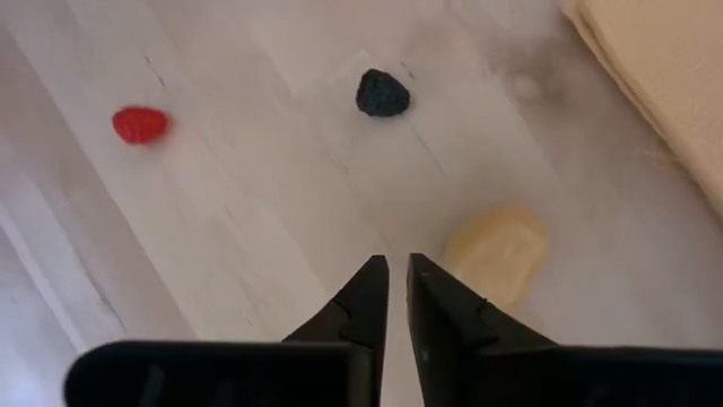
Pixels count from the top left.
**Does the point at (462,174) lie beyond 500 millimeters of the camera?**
no

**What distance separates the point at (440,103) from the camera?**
183 millimeters, roughly.

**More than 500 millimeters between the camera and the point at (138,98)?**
no

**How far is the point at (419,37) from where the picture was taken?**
Roughly 185 millimeters.

